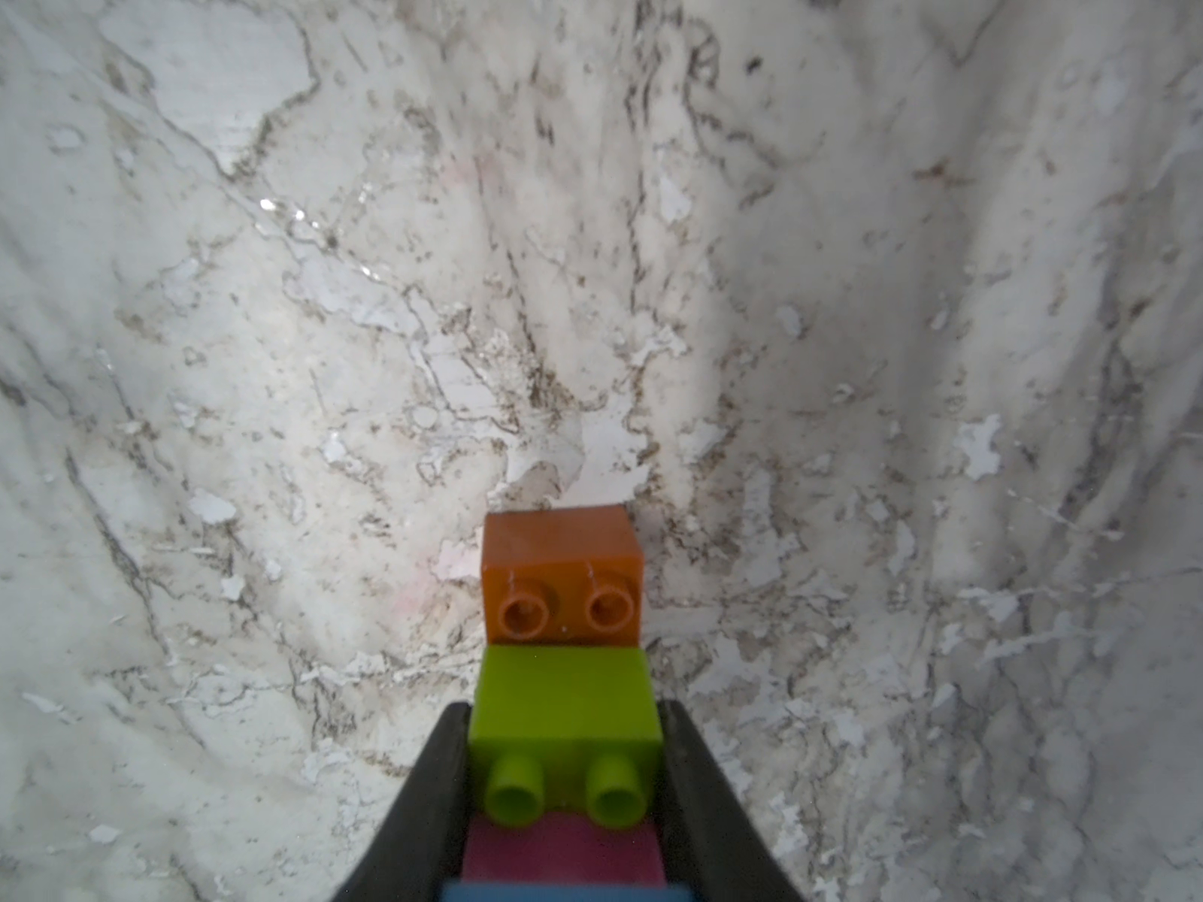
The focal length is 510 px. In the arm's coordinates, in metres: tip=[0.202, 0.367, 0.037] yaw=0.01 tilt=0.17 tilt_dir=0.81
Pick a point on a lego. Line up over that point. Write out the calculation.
Lego: at (559, 780)
Where the gripper would land: (554, 737)
Offset right in the image ≈ -0.001 m
Offset up in the image ≈ 0.006 m (as if seen from straight overhead; perspective puts the point's pixel below the landing spot)
Image right, in the arm's axes = (cos(yaw), sin(yaw)) = (cos(0.01), sin(0.01)) = (1.000, 0.010)
Image up, in the arm's axes = (-sin(yaw), cos(yaw)) = (-0.010, 1.000)
Move = offset right × image right + offset up × image up = -0.001 × (1.000, 0.010) + 0.006 × (-0.010, 1.000) = (-0.001, 0.006) m
Goal = tip + move = (0.202, 0.367) + (-0.001, 0.006) = (0.201, 0.373) m
Distance to move = √((-0.001)² + 0.006²) = 0.006 m
Lined up already (within 0.02 m)? 0.006 < 0.02, so yes
